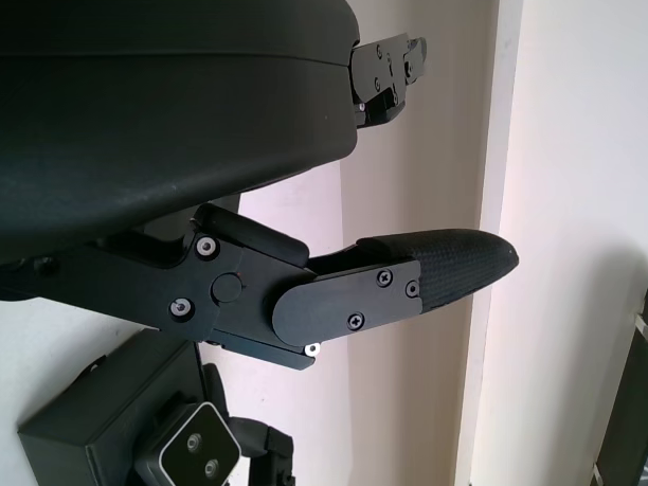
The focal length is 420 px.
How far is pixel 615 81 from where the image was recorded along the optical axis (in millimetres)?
220

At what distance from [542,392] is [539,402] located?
0.41 inches

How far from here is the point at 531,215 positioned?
0.839 ft

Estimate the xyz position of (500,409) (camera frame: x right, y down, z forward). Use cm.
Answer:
(13.7, 12.9, 32.0)

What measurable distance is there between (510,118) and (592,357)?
0.18m

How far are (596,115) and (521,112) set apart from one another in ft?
0.13

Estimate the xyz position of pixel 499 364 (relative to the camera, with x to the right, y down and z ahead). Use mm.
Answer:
(128, 89, 303)

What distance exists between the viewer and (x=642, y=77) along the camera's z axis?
0.714 feet

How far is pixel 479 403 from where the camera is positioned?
0.31 metres

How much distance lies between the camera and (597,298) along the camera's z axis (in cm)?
27.0

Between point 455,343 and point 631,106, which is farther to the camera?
point 455,343

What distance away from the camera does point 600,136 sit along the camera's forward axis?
9.11 inches

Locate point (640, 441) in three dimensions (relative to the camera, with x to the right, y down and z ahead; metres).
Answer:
(0.211, 0.132, 0.276)

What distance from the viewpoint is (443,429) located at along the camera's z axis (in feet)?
1.14

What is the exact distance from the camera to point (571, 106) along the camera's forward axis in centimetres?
22.8

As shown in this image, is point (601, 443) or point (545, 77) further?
point (601, 443)

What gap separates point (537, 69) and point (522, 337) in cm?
17.5

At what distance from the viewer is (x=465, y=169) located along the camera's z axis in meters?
0.26

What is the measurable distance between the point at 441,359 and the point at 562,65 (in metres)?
0.21

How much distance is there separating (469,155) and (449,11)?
0.08 meters
